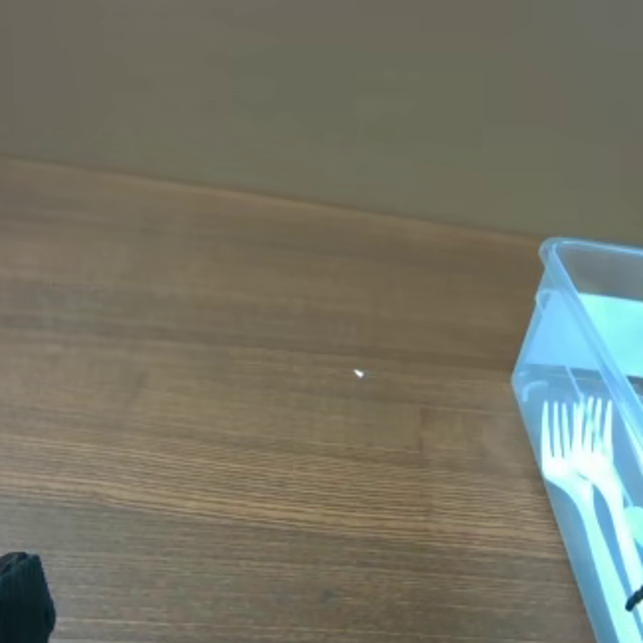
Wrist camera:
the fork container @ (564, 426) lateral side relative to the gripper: right
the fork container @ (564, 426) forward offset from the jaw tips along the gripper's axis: 22 centimeters
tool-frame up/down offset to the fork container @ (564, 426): down: 11 centimeters
